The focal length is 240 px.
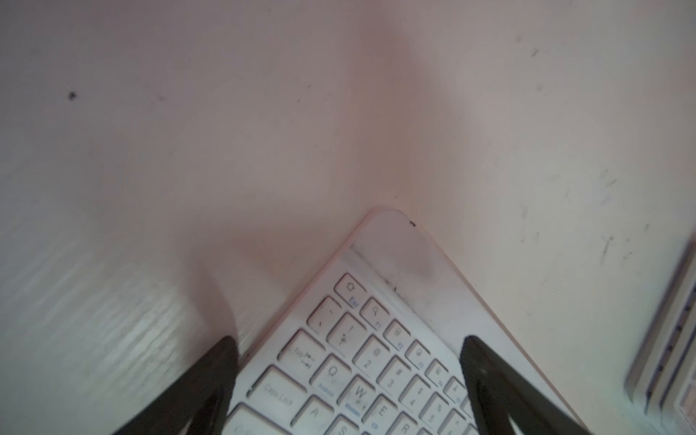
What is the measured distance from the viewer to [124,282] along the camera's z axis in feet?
0.272

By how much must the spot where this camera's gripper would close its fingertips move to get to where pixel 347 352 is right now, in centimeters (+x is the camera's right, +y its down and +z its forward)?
(0.0, 0.9, 1.6)

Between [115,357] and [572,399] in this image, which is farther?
[572,399]

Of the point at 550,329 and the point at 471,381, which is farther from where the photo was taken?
the point at 550,329

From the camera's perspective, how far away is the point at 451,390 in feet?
0.439

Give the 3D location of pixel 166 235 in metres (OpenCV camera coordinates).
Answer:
(-0.064, 0.007, 0.086)

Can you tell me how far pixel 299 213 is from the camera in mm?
100

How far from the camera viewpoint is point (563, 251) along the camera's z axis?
15.5cm

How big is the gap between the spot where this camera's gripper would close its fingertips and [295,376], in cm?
2.9

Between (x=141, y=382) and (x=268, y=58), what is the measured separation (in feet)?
0.394

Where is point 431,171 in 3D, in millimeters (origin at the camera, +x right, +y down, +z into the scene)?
(41, -19, 118)

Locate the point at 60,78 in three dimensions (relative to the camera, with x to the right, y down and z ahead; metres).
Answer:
(-0.087, -0.038, 0.073)

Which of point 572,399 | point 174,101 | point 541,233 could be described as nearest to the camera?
point 174,101

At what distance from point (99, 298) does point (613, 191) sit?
0.282 m

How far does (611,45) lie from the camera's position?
6.11 inches

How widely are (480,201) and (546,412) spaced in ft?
0.293

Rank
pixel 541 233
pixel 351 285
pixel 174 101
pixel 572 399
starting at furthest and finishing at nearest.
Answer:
pixel 572 399 > pixel 541 233 > pixel 351 285 > pixel 174 101

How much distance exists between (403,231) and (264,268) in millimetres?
64

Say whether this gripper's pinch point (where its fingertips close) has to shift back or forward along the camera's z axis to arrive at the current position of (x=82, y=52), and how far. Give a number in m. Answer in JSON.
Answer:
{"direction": "back", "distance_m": 0.021}

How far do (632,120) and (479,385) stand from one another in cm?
20.9

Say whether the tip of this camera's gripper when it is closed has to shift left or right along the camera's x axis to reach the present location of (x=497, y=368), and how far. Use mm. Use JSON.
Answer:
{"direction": "right", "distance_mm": 46}

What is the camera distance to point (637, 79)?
0.166 meters

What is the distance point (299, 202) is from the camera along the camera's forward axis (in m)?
0.100

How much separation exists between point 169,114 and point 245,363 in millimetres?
91

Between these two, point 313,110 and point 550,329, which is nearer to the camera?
point 313,110

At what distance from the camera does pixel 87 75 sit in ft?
0.247

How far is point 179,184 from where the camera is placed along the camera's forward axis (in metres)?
0.086
